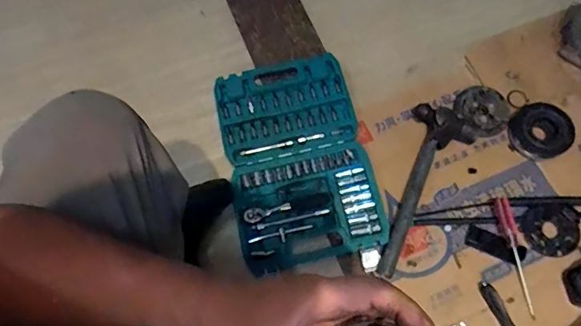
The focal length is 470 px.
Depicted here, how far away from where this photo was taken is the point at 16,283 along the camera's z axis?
337mm

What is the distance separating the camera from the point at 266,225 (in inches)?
32.39

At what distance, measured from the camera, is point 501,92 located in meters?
0.96

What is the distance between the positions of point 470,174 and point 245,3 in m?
0.62

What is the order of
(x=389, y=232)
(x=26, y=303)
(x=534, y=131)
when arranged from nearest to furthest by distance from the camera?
(x=26, y=303)
(x=389, y=232)
(x=534, y=131)

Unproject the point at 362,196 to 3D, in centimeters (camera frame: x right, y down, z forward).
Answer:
(12.9, 6.1, 83.9)

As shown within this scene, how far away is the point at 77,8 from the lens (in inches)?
41.41

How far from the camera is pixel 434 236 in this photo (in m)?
0.82

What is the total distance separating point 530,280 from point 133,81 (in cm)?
89.4

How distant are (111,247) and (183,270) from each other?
2.67 inches

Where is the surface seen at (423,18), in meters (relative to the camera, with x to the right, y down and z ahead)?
(0.311, -0.337, 1.097)

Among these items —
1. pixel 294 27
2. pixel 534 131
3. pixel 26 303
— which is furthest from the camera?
pixel 294 27

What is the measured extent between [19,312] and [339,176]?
1.925 ft

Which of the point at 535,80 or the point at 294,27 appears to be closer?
the point at 535,80

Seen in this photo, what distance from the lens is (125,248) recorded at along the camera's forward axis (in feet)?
1.19

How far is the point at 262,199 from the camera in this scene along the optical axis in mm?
854

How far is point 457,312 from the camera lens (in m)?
0.77

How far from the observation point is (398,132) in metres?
0.93

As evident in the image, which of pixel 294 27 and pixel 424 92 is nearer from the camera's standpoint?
pixel 424 92

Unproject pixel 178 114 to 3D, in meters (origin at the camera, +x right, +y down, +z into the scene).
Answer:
(-0.228, -0.099, 0.959)

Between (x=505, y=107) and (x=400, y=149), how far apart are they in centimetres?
22.4

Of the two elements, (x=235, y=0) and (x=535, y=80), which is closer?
(x=535, y=80)

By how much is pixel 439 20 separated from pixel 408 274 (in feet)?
2.02
